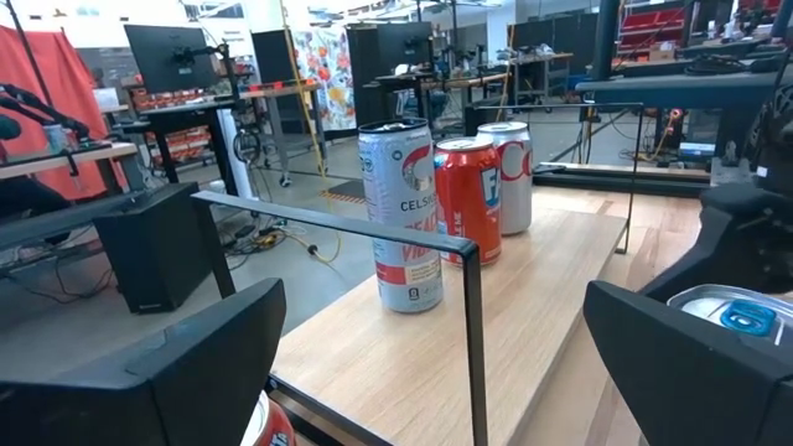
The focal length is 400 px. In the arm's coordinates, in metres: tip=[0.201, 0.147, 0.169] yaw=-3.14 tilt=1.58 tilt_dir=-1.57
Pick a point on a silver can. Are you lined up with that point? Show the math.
Silver can: at (504, 134)
Spot straight below the gripper: below the image
Offset right in the image ~ 0.102 m
Offset up in the image ~ 0.346 m
Image right, in the arm's axes = (cos(yaw), sin(yaw)) = (cos(-3.14), sin(-3.14)) = (-1.000, -0.002)
Image up, in the arm's axes = (-sin(yaw), cos(yaw)) = (0.002, -1.000)
Move = offset right * image right + offset up * image up = 0.102 * (-1.000, -0.002) + 0.346 * (0.002, -1.000) = (-0.101, -0.346) m
Target = tip + move = (0.201, 0.147) + (-0.101, -0.346) = (0.100, -0.199) m
Length of the move = sqrt((-0.101)**2 + (-0.346)**2) = 0.360 m
Lined up (within 0.02 m)? 0.360 >= 0.02, so no
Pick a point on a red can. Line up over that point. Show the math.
Red can: at (466, 156)
Spot straight below the gripper: below the image
Offset right in the image ~ 0.049 m
Offset up in the image ~ 0.280 m
Image right, in the arm's axes = (cos(yaw), sin(yaw)) = (cos(-3.14), sin(-3.14)) = (-1.000, -0.002)
Image up, in the arm's axes = (-sin(yaw), cos(yaw)) = (0.002, -1.000)
Move = offset right * image right + offset up * image up = 0.049 * (-1.000, -0.002) + 0.280 * (0.002, -1.000) = (-0.048, -0.280) m
Target = tip + move = (0.201, 0.147) + (-0.048, -0.280) = (0.153, -0.133) m
Length of the move = sqrt((-0.048)**2 + (-0.280)**2) = 0.284 m
Already lined up (within 0.02 m)? 0.284 >= 0.02, so no
